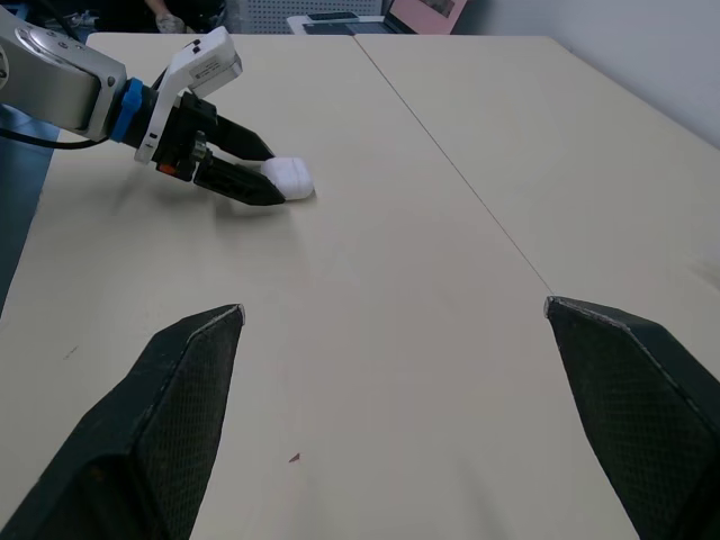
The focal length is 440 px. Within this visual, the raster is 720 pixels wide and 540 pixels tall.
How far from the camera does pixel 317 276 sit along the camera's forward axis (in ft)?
1.116

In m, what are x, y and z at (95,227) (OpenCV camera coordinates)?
(-0.216, -0.035, 0.349)

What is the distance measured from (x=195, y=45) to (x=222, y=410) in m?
0.314

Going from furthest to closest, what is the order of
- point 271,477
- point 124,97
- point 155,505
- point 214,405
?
point 124,97 > point 271,477 > point 214,405 > point 155,505

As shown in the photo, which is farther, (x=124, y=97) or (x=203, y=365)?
(x=124, y=97)

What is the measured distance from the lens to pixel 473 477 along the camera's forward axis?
0.800 ft

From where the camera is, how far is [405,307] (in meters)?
0.327

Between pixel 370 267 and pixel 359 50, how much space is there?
0.462 metres

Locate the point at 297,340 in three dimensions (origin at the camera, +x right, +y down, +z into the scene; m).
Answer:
(-0.043, 0.047, 0.295)

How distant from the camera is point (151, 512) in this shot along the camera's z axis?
0.198 ft

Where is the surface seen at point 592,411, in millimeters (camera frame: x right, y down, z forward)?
(45, 27, 84)

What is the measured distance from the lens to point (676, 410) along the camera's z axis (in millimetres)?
62

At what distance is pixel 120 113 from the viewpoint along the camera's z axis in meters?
0.316

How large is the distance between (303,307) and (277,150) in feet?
0.678

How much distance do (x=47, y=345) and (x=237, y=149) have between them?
8.63 inches

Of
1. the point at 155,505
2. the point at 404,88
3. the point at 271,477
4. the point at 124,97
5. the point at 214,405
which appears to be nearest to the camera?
the point at 155,505

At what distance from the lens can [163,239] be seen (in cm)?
34.8

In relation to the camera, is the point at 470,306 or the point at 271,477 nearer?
the point at 271,477

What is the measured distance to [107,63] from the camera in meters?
0.312

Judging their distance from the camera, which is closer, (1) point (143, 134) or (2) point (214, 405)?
(2) point (214, 405)

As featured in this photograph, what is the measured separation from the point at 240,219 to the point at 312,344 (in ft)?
0.465

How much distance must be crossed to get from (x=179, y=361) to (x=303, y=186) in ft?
1.104

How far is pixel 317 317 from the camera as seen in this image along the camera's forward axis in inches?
12.27
